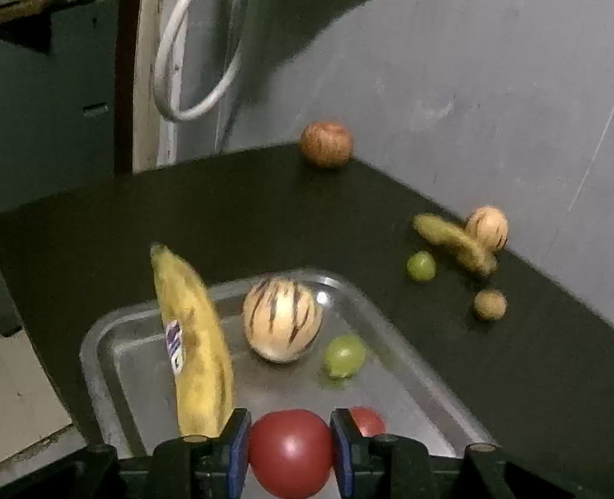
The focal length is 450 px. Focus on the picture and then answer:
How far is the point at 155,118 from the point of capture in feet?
2.47

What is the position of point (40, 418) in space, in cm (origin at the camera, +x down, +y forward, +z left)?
(41.0, 92.1, 68.4)

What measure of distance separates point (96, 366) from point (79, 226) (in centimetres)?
18.1

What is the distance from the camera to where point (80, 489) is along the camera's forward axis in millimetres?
71

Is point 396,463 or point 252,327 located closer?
point 396,463

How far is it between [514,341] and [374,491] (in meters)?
0.31

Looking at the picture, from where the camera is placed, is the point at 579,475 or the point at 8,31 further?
the point at 8,31

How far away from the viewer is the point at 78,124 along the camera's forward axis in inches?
39.15

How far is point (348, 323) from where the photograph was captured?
12.91 inches

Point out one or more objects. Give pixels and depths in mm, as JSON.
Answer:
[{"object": "red tomato", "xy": [290, 453], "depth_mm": 126}, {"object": "metal tray", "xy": [411, 371], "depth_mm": 285}, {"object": "large banana", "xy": [197, 353], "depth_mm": 237}, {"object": "small striped melon", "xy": [489, 225], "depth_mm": 454}, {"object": "grey wall", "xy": [524, 50], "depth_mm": 422}, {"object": "green grape", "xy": [343, 355], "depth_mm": 276}]

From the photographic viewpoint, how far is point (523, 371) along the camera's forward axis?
328mm

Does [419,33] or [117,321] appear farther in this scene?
[419,33]

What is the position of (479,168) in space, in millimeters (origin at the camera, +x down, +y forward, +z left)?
(-103, 508, -210)

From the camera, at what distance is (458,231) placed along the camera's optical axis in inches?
17.13

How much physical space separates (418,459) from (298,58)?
0.66 m

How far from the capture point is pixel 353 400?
27.2cm

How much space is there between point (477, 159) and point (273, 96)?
0.36 meters

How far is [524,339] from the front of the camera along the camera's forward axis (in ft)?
1.20
